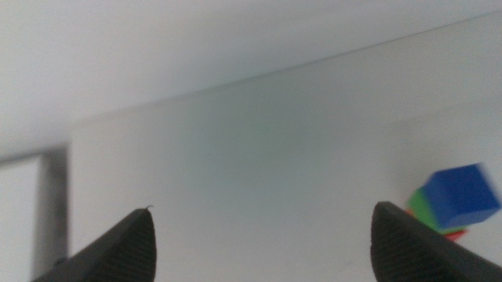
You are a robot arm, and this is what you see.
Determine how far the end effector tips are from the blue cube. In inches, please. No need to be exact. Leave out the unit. 13
